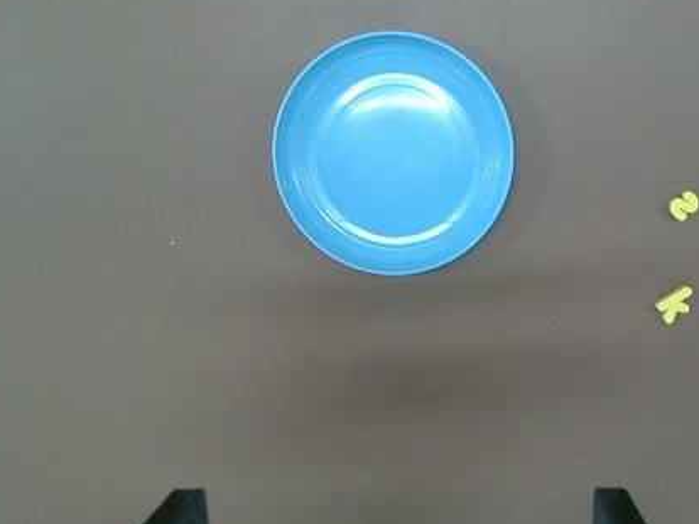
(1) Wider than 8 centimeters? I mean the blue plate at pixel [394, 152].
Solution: Yes
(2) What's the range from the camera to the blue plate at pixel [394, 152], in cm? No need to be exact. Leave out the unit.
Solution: 55
